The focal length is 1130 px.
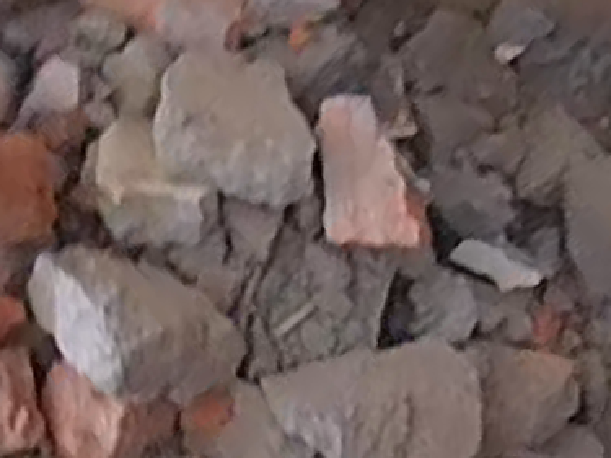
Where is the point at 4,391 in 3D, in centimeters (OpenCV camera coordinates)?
(-13.0, 7.0, 47.7)

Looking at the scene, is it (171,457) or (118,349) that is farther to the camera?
(171,457)

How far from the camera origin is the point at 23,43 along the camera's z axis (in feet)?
1.88

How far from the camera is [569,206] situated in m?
0.68

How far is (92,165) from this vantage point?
20.72 inches

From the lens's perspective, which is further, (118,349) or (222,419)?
(222,419)

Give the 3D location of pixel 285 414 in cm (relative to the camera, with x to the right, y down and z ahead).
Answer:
(-0.9, 8.3, 50.7)

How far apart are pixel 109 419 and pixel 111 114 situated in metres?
0.16

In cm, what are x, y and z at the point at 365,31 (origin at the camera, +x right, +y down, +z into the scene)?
(3.4, -11.4, 66.7)

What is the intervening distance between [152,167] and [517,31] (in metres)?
0.28

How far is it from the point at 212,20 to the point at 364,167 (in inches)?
4.13

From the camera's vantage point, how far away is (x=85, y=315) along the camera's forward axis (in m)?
0.45

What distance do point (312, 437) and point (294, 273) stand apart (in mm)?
80

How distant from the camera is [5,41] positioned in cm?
56.7

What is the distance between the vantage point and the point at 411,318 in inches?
23.94

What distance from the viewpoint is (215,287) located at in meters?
0.52

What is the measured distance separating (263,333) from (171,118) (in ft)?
0.36

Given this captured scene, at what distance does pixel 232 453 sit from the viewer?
52.1cm

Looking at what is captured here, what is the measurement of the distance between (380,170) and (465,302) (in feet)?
0.36

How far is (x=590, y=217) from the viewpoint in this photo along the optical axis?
679 millimetres
